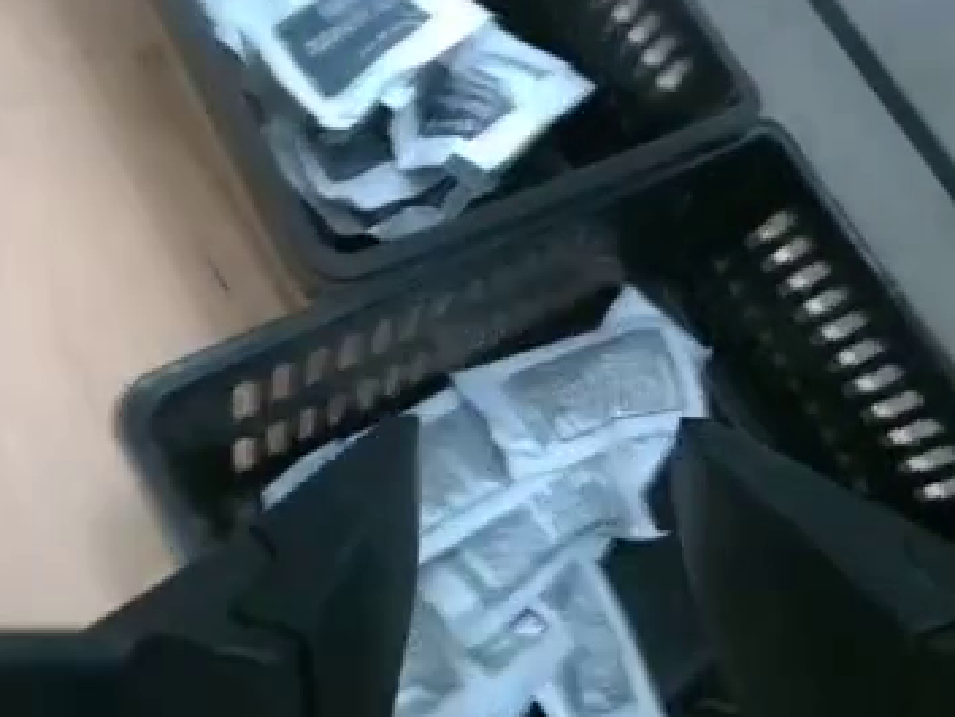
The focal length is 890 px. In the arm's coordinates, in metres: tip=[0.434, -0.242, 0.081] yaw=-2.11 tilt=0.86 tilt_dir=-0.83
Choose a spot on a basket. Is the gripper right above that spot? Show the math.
Basket: at (872, 420)
Where the gripper would land: (380, 564)
Gap right in the picture ≈ 0.105 m
Gap up in the picture ≈ 0.033 m
Picture right, in the arm's axes = (cos(yaw), sin(yaw)) = (cos(-2.11), sin(-2.11)) = (-0.513, -0.858)
Picture up, in the arm's axes = (-sin(yaw), cos(yaw)) = (0.858, -0.513)
Move = gap right * picture right + gap up * picture up = 0.105 * (-0.513, -0.858) + 0.033 * (0.858, -0.513) = (-0.026, -0.107) m
Target = tip + move = (0.434, -0.242) + (-0.026, -0.107) = (0.408, -0.349) m
Length of the move = sqrt((-0.026)^2 + (-0.107)^2) = 0.110 m
Lined up (within 0.02 m)? 0.110 >= 0.02, so no
